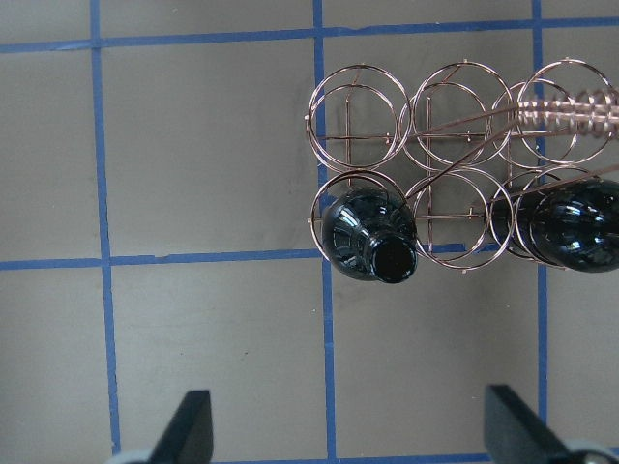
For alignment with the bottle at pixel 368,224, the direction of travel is right.
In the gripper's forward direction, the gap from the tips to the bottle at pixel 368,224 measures 0.145m.
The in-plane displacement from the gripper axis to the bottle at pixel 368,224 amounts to 0.026m right and 0.050m up.
